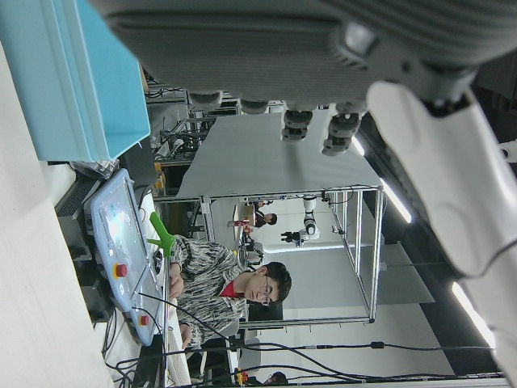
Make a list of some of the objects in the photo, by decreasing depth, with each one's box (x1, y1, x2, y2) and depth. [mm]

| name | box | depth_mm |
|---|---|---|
| green plastic object | [147, 212, 175, 256] | 1284 |
| light blue plastic bin | [0, 0, 150, 162] | 580 |

